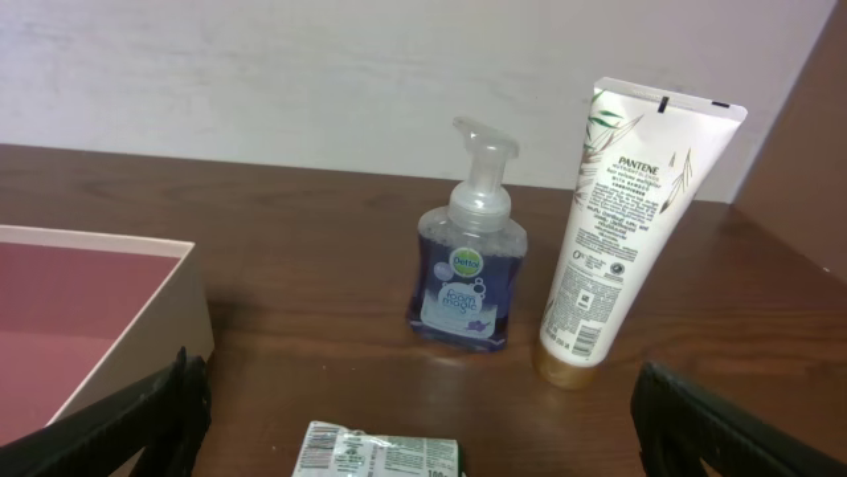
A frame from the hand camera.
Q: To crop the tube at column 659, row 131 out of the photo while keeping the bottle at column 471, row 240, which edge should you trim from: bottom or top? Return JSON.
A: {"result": "top"}
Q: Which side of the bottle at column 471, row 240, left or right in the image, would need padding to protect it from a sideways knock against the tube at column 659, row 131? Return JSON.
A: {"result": "right"}
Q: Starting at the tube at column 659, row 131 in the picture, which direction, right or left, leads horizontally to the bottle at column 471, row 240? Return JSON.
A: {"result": "left"}
